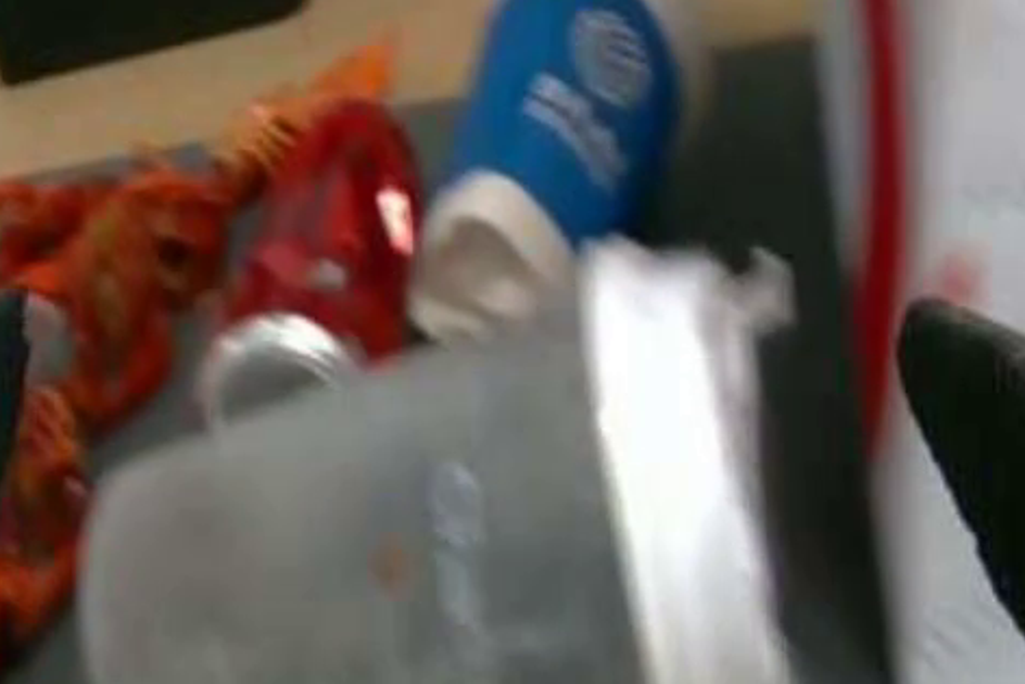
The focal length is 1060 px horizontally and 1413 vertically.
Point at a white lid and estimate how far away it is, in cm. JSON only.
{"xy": [494, 252], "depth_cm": 35.2}
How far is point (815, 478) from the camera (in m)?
0.293
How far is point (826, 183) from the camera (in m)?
0.401
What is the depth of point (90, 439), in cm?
39.7
